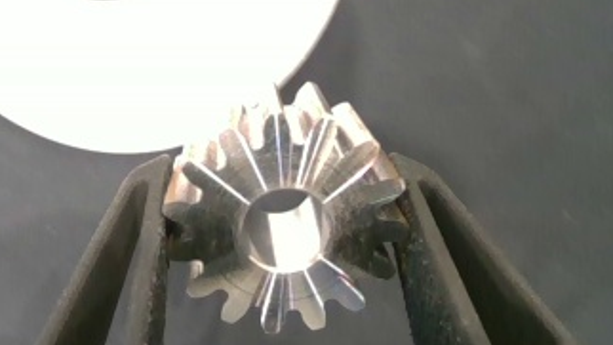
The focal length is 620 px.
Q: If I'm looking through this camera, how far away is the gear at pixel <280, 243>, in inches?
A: 4.3 in
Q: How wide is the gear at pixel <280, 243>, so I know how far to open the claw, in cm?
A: 4.1 cm
